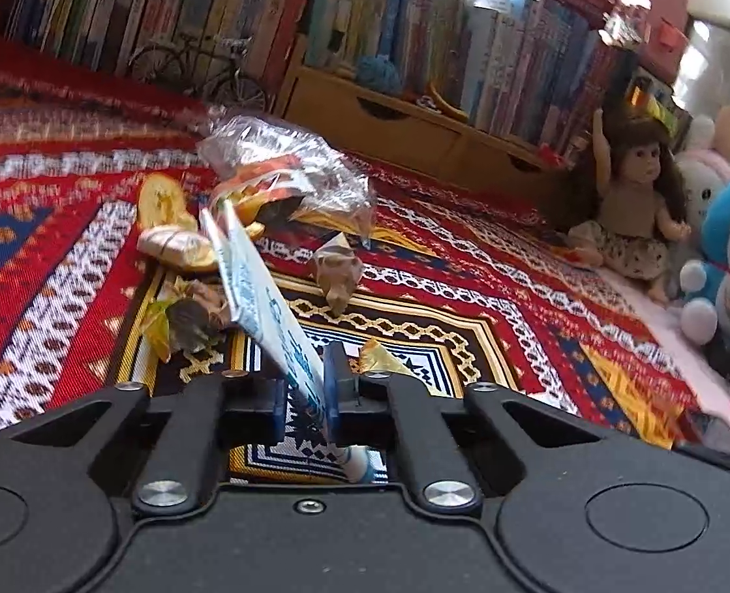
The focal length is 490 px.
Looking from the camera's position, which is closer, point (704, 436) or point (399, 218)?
point (704, 436)

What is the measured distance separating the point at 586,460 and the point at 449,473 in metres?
0.023

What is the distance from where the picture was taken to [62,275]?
21.5 cm

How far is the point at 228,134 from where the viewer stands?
0.346 metres

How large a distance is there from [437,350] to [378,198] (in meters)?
0.244

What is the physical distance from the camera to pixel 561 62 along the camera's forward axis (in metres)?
0.665

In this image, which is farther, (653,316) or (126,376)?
(653,316)

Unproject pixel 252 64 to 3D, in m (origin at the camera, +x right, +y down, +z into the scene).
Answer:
(-0.135, -0.284, 0.541)

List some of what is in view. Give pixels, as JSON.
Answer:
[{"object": "white-blue tube", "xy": [261, 306]}]

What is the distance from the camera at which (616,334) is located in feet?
1.463

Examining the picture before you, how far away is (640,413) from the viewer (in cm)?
33.5

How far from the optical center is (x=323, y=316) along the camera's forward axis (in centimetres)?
28.8

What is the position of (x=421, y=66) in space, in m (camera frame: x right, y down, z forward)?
(0.087, -0.326, 0.646)

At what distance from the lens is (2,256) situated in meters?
0.203

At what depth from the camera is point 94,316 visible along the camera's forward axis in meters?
0.206

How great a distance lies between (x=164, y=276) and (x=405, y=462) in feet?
0.711

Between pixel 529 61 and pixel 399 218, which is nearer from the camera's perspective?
pixel 399 218

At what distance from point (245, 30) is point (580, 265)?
520mm
